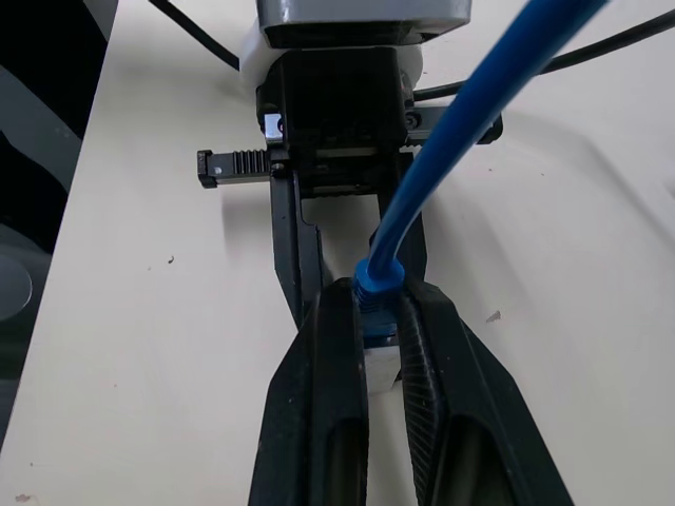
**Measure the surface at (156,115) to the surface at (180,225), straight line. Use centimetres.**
My estimate is 7.1 cm.

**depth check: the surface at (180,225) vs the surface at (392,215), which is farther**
the surface at (180,225)

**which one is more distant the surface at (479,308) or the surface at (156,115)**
The surface at (156,115) is further away.

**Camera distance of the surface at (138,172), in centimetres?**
It's roughly 19.8 cm from the lens.

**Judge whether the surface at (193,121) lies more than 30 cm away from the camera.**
No

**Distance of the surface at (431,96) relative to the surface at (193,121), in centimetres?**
~12.1 cm

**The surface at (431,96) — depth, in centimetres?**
Close to 20.8 cm.

